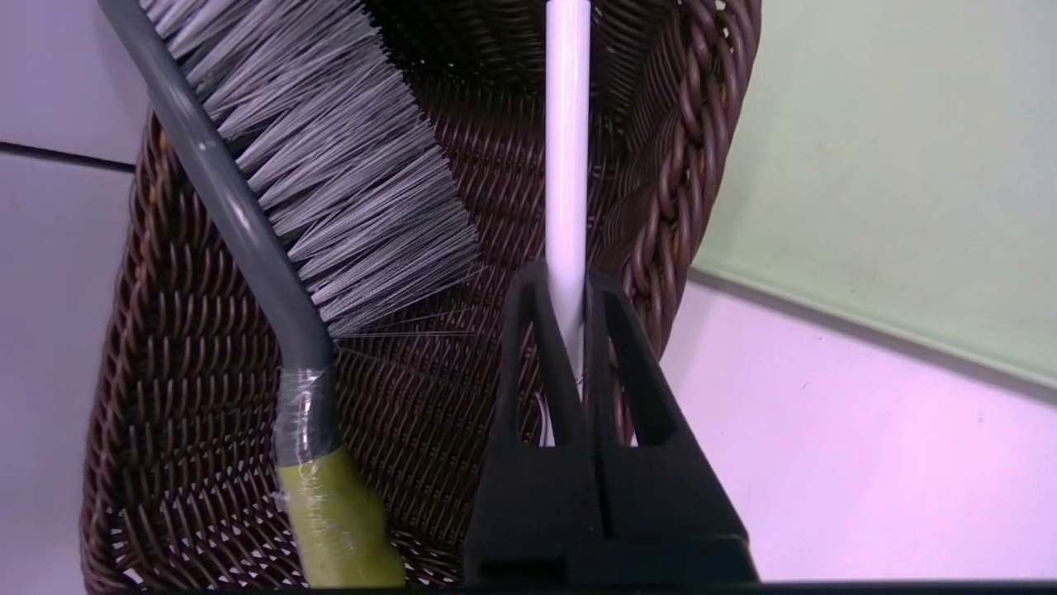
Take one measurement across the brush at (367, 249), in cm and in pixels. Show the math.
Physical size ≈ 6.8 cm
Edge pixels: (253, 291), (468, 214)
Apparent size = √((468 - 253)² + (291 - 214)²) = 228 px
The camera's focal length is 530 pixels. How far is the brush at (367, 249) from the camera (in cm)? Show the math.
Depth = focal length · physical size / apparent size = 530 · 6.8 / 228 = 15.8 cm
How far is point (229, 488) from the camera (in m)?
0.261
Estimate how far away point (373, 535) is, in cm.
16.9
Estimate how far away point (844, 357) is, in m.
0.214
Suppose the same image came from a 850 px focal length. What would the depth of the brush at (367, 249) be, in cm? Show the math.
Depth = focal length · physical size / apparent size = 850 · 6.8 / 228 = 25.4 cm
